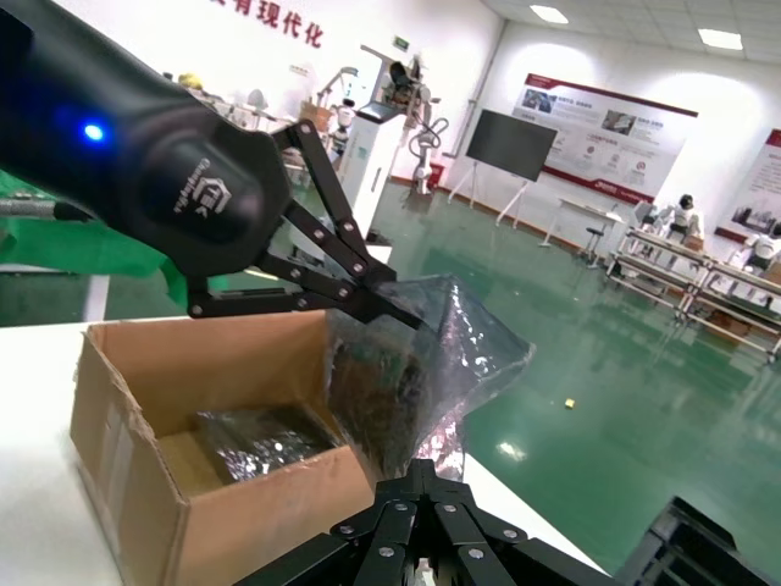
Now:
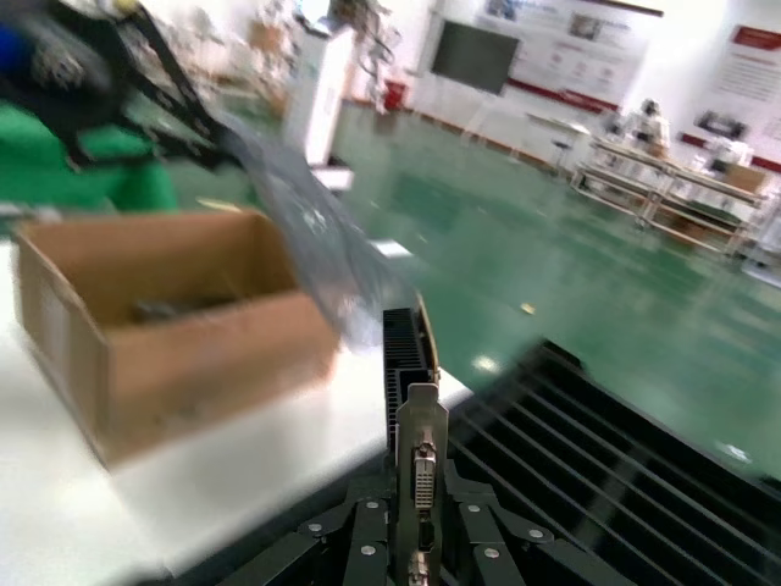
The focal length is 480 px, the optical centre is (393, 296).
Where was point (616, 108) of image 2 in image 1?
[652, 199]
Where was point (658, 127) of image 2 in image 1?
[695, 220]
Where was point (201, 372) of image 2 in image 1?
[280, 526]
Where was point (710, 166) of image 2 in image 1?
[750, 262]
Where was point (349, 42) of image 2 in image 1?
[400, 127]
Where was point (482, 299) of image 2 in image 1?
[520, 389]
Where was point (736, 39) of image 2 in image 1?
[773, 142]
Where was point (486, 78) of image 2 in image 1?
[522, 165]
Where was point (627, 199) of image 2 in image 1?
[663, 289]
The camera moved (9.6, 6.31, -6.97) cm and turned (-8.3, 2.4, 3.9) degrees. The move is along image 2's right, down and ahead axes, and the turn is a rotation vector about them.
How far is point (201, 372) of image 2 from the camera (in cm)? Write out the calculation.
In image 1: (280, 526)
Lens distortion: small
Without the rotation = (280, 526) rotated by (8.3, -2.4, -3.9) degrees = (279, 455)
Shift in y = 455 - 372 = 83 px
Pixels from centre = 455 - 296 = 159 px
Depth = (focal length * move down - pixels from centre * move ahead) / shift = (480 * 6.31 - 159 * (-6.97)) / 83 = (3028.8 - (-1108.23)) / 83 = 4137.03 / 83 = 49.8 cm
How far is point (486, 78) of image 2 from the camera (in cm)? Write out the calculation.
In image 1: (522, 165)
Lens distortion: small
Without the rotation = (522, 165) rotated by (8.3, -2.4, -3.9) degrees = (495, 80)
Shift in x = 495 - 486 = 9 px, too small to triangulate
Depth by eye: about 649.4 cm
